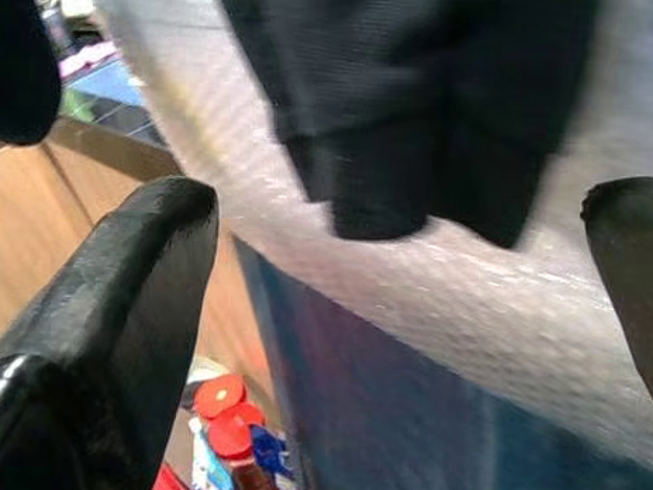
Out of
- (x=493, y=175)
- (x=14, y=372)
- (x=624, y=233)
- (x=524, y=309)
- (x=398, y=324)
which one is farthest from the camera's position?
(x=398, y=324)

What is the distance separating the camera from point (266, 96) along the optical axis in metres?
0.19

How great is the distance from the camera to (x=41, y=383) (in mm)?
55

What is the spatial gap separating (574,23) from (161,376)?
94 millimetres

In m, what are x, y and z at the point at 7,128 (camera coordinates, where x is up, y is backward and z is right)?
(0.068, -0.327, -0.188)

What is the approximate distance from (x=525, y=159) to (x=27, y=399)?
10.1 centimetres

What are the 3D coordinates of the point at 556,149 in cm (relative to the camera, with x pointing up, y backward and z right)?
(2.0, -11.7, 4.8)

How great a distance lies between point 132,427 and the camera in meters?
0.06

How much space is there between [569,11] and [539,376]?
138 millimetres

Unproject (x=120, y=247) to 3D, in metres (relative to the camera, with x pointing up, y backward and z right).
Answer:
(0.000, -0.067, -0.025)

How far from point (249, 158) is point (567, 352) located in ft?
0.51

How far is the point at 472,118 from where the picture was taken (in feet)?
0.39

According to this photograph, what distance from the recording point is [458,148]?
0.12 m

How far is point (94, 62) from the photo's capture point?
78.9 centimetres

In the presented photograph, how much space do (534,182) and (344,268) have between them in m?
0.15

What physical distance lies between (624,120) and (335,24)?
0.205ft

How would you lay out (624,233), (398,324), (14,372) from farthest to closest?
(398,324) > (624,233) > (14,372)

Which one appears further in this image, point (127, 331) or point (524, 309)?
point (524, 309)

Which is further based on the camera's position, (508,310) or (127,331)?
(508,310)

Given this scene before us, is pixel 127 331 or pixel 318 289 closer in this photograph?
pixel 127 331

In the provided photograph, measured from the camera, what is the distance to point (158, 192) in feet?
0.27

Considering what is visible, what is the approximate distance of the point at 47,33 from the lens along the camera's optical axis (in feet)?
1.18

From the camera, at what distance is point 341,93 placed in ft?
0.39
